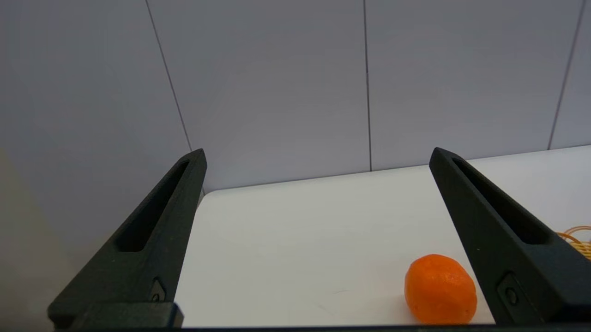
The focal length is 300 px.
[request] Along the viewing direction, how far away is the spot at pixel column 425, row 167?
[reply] 66.5 centimetres
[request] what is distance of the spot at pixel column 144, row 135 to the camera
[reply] 65.7 centimetres
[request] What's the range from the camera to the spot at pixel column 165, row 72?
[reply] 60.0 centimetres
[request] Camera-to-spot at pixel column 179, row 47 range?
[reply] 58.0 centimetres
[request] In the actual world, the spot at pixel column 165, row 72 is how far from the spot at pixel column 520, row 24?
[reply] 69.9 centimetres
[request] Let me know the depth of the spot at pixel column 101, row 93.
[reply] 61.7 centimetres
